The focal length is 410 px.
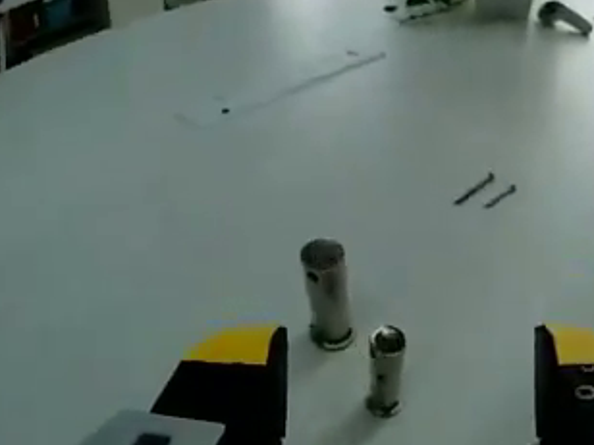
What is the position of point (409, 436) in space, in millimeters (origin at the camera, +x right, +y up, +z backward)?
(45, -103, -168)

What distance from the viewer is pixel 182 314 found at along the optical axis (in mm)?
234

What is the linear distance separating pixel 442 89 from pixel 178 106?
12.09 inches

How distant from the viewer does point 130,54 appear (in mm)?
603

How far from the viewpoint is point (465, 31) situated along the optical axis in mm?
605

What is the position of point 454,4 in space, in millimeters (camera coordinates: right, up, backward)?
(336, 486, -766)

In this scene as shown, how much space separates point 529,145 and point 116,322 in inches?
14.52

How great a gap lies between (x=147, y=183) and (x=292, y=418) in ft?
0.75

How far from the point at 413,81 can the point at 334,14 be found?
354 mm

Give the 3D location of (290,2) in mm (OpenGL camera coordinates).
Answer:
(-35, 470, -797)

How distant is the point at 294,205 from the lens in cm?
30.0

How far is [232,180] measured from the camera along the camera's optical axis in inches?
12.91

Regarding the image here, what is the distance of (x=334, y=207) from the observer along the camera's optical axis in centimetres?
29.4

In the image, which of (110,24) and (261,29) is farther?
(110,24)

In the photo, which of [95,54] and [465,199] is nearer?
[465,199]

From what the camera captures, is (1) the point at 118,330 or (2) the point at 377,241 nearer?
(1) the point at 118,330

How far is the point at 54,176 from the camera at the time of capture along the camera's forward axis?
353 mm

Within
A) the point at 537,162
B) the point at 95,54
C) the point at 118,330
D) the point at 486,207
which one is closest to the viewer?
the point at 118,330

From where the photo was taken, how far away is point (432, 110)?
391mm

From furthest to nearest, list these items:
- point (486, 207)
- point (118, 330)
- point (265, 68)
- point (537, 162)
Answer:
point (265, 68), point (537, 162), point (486, 207), point (118, 330)

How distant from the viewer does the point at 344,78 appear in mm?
466

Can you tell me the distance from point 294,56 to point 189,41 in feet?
0.70

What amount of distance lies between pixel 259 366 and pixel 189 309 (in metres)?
0.15
